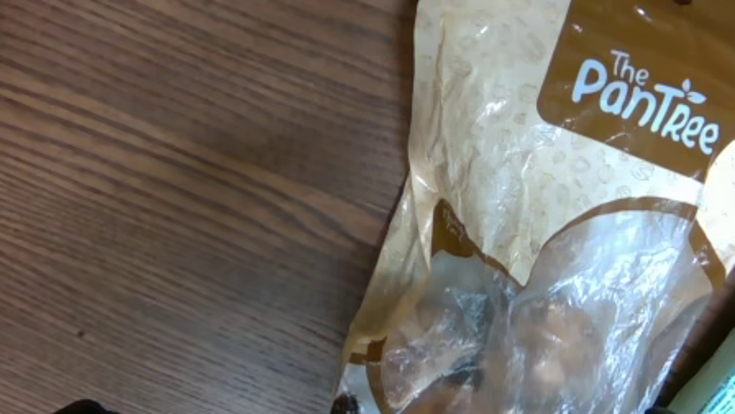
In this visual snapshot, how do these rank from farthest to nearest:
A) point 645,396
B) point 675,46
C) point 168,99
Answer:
point 168,99
point 645,396
point 675,46

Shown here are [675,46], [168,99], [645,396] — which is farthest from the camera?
[168,99]

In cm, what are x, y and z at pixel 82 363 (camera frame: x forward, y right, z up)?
(22.8, -12.5, -6.9)

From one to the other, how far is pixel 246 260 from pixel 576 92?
0.135 metres

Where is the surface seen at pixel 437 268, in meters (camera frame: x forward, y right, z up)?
(0.195, 0.026, -0.023)

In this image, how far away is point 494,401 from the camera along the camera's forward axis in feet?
0.591

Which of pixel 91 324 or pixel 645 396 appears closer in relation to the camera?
pixel 645 396

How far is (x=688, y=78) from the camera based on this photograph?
0.161 metres

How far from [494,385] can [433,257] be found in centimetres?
5.0

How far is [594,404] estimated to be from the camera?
180mm

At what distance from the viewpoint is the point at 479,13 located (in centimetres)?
16.3

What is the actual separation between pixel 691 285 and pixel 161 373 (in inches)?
8.30

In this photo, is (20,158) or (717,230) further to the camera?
(20,158)

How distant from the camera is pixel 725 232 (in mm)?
182

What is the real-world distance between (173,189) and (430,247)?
0.104m

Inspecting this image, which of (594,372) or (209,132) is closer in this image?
(594,372)

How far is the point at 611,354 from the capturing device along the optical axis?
179 millimetres

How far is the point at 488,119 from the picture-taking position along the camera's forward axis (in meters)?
0.162

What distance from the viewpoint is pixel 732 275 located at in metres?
0.204

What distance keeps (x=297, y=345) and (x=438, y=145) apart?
104 millimetres

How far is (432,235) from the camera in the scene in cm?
19.6

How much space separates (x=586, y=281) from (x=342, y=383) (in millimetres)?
92

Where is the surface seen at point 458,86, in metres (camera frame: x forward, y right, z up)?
(0.166, 0.028, 0.037)
